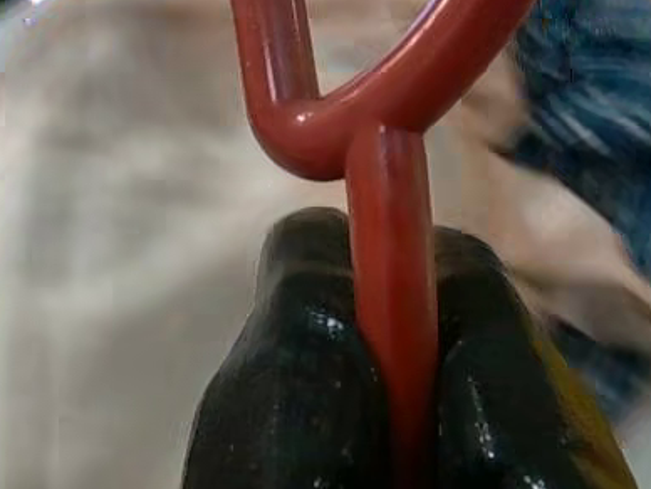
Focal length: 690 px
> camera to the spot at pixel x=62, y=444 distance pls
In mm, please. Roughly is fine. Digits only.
140
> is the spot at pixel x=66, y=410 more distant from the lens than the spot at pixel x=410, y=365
Yes
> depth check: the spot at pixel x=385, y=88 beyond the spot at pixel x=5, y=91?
No
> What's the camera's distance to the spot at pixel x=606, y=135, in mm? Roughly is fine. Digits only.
226
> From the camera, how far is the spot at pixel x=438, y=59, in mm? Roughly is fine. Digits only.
60
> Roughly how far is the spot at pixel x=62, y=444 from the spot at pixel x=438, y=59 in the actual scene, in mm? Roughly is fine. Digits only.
117
